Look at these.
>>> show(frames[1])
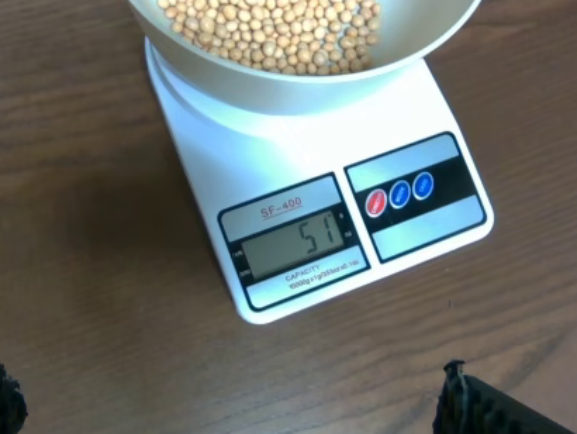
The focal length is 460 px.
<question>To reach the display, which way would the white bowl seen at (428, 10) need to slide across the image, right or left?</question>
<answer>left</answer>
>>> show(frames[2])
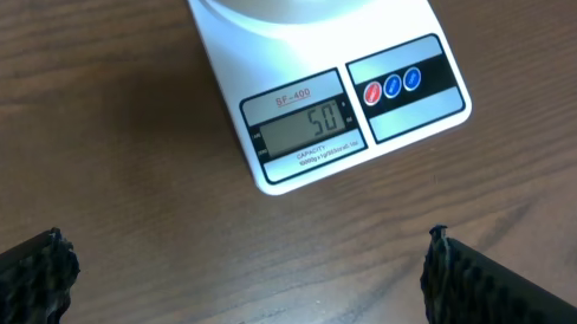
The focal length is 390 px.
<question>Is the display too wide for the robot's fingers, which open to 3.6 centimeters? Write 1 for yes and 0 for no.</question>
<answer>0</answer>
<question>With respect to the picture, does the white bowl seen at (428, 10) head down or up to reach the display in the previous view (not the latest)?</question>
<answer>down</answer>
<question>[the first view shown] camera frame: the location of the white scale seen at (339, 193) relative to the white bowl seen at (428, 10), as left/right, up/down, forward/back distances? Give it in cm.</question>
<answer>left: 3.5, down: 8.3 and forward: 3.1</answer>
